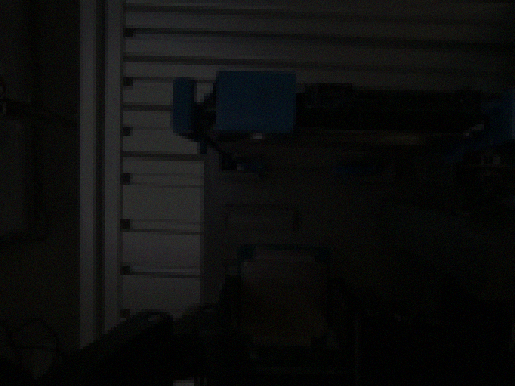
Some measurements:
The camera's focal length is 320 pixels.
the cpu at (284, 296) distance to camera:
5.5 inches
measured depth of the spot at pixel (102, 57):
10.3 inches
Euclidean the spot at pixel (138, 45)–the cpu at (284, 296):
9.2 inches
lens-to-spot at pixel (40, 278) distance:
44.6 inches
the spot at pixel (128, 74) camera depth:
10.3 inches
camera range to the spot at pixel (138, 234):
10.7 inches
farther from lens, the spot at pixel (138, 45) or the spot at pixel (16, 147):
The spot at pixel (16, 147)
